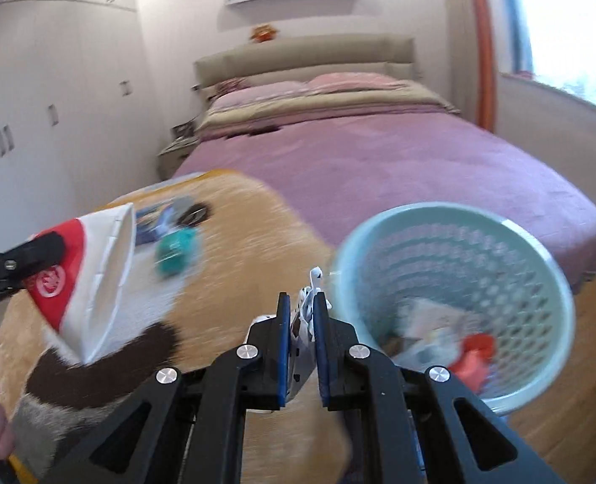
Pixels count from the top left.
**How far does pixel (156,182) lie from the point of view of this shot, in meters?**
1.976 meters

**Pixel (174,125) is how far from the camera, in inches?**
82.7 inches

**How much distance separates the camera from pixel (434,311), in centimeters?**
30.3 centimeters

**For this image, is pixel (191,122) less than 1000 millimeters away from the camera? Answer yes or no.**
no

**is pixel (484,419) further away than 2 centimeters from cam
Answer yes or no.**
yes

